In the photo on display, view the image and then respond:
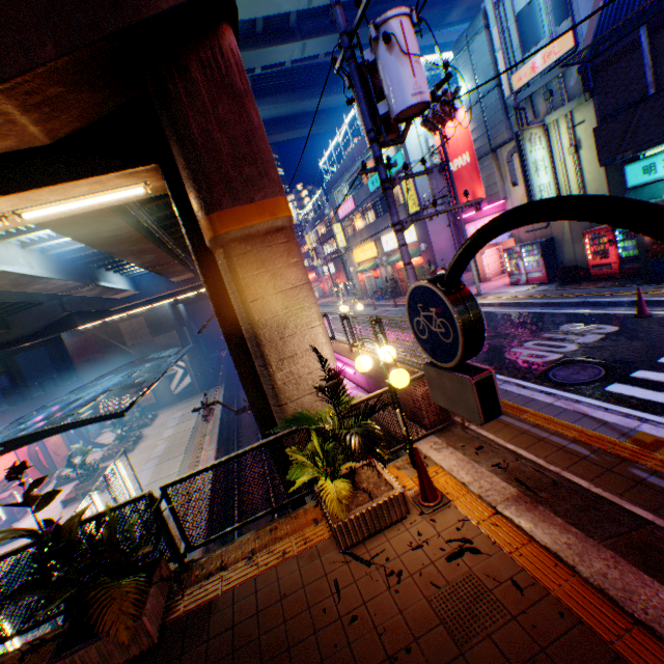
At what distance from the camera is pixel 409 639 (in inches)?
122

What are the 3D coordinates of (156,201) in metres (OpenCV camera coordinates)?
(-8.11, -6.01, 15.31)

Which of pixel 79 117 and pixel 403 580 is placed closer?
pixel 403 580

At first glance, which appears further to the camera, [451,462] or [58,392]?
[58,392]

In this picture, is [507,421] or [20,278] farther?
[20,278]

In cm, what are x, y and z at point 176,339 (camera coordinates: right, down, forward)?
(-2045, 103, 4378)

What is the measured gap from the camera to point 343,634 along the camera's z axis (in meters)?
3.32

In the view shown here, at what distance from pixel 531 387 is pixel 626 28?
1024 centimetres

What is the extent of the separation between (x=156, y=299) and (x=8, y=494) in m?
19.2

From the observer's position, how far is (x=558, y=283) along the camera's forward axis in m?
15.5

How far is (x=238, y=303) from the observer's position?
228 inches

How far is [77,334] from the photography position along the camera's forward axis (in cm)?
4059

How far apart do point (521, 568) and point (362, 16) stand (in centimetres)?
900

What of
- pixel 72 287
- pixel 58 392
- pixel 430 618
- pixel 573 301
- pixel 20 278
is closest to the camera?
pixel 430 618

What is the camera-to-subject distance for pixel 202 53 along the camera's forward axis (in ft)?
17.0

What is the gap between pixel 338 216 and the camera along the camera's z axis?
116 ft

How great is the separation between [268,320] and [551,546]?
484 centimetres

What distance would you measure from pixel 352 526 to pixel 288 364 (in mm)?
2803

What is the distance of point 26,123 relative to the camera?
4824mm

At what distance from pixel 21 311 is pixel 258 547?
39.1m

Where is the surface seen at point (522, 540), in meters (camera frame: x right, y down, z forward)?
(2.11, 2.30, 3.68)

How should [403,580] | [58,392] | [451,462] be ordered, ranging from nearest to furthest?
1. [403,580]
2. [451,462]
3. [58,392]

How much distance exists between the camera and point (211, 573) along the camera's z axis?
15.2ft
